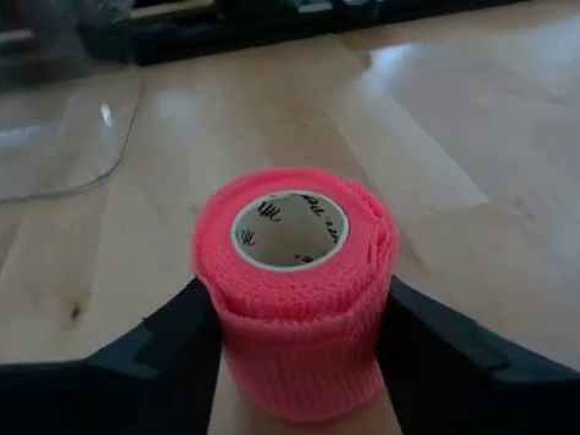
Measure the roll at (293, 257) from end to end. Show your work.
Physical span ≈ 6.7 cm
Edge pixels: (277, 416), (303, 168)
Span in the image = √((303 − 277)² + (416 − 168)²) = 249 px
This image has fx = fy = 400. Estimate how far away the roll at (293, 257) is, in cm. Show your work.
Distance from the camera = focal length × physical span / span in the image = 400 × 6.7 / 249 = 10.8 cm
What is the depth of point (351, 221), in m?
0.092
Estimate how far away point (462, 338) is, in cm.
6.9
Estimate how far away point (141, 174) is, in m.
0.220
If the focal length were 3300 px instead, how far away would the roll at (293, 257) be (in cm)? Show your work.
Distance from the camera = focal length × physical span / span in the image = 3300 × 6.7 / 249 = 88.8 cm
